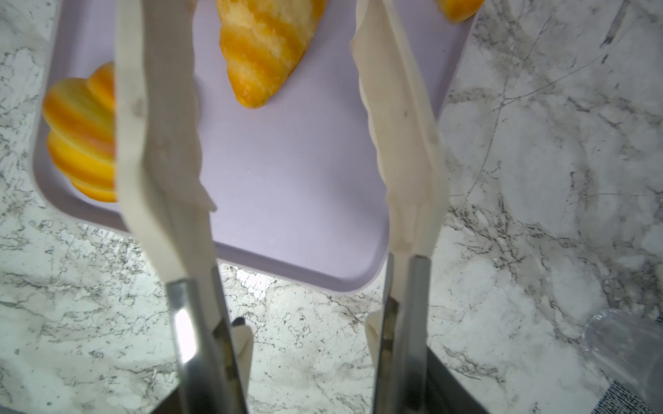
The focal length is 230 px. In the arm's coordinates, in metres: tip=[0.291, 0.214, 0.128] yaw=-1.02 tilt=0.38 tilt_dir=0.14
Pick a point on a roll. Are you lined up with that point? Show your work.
Roll: pixel (80, 128)
Going straight down, the gripper lands at: (299, 244)
Error right in the image ≈ -0.120 m
Error up in the image ≈ 0.081 m
Image right, in the arm's axes = (cos(yaw), sin(yaw)) = (cos(-1.02), sin(-1.02)) = (0.523, -0.852)
Image up, in the arm's axes = (-sin(yaw), cos(yaw)) = (0.852, 0.523)
Move = error right * image right + error up * image up = -0.120 * (0.523, -0.852) + 0.081 * (0.852, 0.523) = (0.006, 0.145) m
Goal = tip + move = (0.291, 0.214) + (0.006, 0.145) = (0.297, 0.359) m
Length of the move = sqrt(0.006^2 + 0.145^2) = 0.145 m
Lined up (within 0.02 m)? 0.145 >= 0.02, so no
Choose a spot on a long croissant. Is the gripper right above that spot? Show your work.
Long croissant: pixel (265, 47)
Going straight down, the gripper lands at: (299, 244)
Error right in the image ≈ -0.023 m
Error up in the image ≈ 0.133 m
Image right, in the arm's axes = (cos(yaw), sin(yaw)) = (cos(-1.02), sin(-1.02)) = (0.523, -0.852)
Image up, in the arm's axes = (-sin(yaw), cos(yaw)) = (0.852, 0.523)
Move = error right * image right + error up * image up = -0.023 * (0.523, -0.852) + 0.133 * (0.852, 0.523) = (0.101, 0.089) m
Goal = tip + move = (0.291, 0.214) + (0.101, 0.089) = (0.392, 0.303) m
Length of the move = sqrt(0.101^2 + 0.089^2) = 0.135 m
Lined up (within 0.02 m)? 0.135 >= 0.02, so no
